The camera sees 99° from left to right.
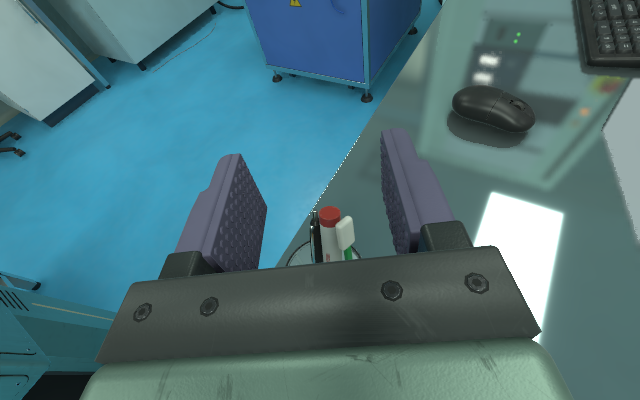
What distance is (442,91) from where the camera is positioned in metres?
0.45

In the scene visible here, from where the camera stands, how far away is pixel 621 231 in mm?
293

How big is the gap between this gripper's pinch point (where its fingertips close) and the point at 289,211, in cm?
121.9

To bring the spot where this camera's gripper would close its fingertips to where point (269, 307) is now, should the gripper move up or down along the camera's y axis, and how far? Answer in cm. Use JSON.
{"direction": "down", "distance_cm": 3.7}

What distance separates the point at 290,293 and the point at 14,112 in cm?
354.5

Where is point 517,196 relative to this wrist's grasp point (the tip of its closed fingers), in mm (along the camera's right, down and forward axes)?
(242, 8, 204)

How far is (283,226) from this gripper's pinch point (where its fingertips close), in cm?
119.0

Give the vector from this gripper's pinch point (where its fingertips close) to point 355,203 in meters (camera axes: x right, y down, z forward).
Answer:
(0.049, 0.017, 0.238)

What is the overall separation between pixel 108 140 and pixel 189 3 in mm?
1439

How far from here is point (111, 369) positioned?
6.0 cm

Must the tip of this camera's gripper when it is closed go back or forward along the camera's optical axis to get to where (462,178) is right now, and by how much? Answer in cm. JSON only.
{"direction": "forward", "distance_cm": 23.0}

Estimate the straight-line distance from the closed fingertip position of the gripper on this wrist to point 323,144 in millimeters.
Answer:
1436

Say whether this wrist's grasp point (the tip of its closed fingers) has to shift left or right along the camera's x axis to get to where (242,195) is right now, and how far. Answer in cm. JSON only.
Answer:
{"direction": "left", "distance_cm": 3.1}

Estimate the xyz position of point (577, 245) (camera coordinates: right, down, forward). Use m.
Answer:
(0.275, 0.049, 0.294)

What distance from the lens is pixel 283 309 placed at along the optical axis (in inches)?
2.45

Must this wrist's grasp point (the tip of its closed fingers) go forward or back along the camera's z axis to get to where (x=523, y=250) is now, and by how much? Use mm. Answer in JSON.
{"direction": "forward", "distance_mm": 170}

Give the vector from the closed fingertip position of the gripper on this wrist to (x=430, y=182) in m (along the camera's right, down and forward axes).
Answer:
(0.037, 0.007, -0.043)

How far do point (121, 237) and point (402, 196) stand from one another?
1.73 metres

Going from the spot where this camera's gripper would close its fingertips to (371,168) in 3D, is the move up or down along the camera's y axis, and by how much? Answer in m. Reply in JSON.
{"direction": "up", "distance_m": 0.033}

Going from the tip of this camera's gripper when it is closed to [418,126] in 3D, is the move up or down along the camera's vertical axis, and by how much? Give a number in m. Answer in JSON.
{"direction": "up", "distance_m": 0.100}
